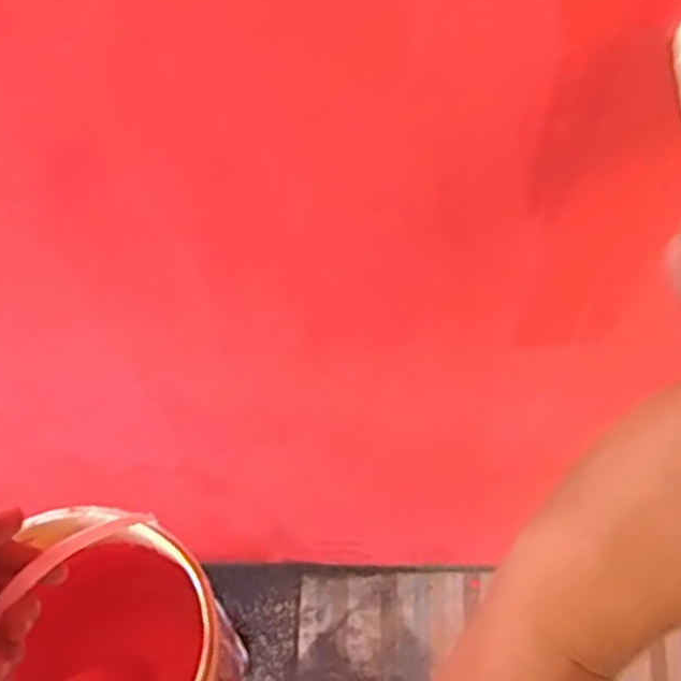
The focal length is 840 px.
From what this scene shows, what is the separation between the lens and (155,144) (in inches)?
15.52

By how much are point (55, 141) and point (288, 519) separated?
2.357ft

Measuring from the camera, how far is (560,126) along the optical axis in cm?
36.7

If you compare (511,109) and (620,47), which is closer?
(620,47)

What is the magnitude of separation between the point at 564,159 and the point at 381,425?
35.3 centimetres

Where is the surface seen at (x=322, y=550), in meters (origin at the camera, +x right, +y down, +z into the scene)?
(-0.025, 0.305, 1.197)

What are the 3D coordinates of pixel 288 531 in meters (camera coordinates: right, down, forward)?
(-0.068, 0.253, 1.099)

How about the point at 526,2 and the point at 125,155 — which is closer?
the point at 526,2

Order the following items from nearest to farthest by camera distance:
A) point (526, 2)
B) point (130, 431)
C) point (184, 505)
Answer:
point (526, 2) < point (130, 431) < point (184, 505)

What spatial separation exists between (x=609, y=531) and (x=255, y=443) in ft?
1.940

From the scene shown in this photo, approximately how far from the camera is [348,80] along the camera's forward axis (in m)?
0.356

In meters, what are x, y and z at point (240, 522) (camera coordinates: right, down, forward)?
(-0.126, 0.231, 1.057)

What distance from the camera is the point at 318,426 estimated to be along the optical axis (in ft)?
2.349

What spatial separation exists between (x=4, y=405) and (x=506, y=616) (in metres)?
0.596

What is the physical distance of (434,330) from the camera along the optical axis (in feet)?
1.770

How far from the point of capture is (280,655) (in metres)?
1.261

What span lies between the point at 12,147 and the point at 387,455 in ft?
1.514

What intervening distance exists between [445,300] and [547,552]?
0.984 feet

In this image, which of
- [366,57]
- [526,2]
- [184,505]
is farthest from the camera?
[184,505]

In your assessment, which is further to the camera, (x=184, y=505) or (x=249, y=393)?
(x=184, y=505)

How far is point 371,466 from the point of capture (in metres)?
0.801

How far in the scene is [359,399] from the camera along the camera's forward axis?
2.123 ft

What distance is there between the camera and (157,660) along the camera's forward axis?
0.690 m
